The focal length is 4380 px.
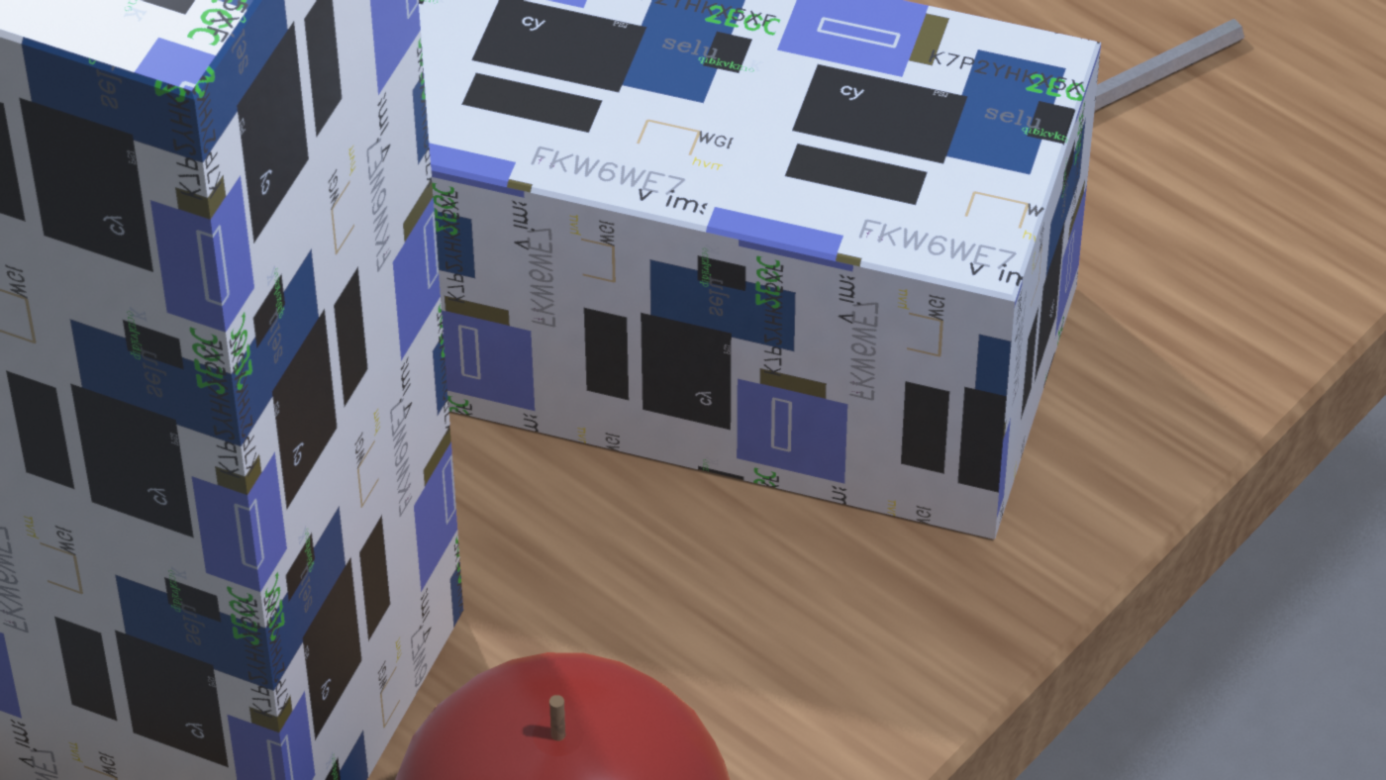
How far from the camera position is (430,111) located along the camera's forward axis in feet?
2.706

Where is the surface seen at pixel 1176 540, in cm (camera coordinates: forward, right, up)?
(85.4, 9.4, -2.9)

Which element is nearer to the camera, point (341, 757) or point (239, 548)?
point (239, 548)

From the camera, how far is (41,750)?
0.800 meters

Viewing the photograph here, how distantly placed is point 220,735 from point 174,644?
2.5 cm

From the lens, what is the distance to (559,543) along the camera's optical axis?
85.2cm

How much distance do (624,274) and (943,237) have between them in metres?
0.062

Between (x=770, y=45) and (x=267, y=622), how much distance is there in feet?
0.551

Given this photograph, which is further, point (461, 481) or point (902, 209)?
point (461, 481)

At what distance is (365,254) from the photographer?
0.725m

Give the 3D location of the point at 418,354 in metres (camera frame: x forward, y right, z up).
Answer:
(0.767, -0.048, 0.006)

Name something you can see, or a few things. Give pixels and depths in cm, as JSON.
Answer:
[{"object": "box", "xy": [761, 235], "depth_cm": 80.5}]

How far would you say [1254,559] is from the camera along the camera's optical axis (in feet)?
5.939

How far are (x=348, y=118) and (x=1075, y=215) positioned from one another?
209 millimetres

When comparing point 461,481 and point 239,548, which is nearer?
point 239,548

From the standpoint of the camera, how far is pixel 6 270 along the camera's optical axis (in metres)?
0.688

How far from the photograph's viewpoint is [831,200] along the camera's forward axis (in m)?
0.810

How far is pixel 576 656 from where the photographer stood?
2.542 feet
